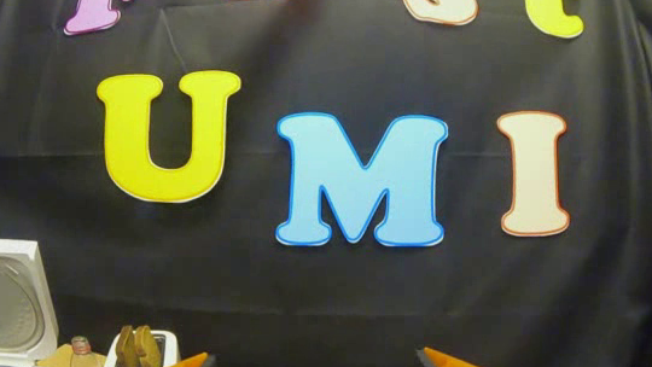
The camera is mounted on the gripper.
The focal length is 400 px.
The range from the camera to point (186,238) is 763 mm.
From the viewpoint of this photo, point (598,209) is 728 mm away.
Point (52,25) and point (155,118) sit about 473 mm from each other.
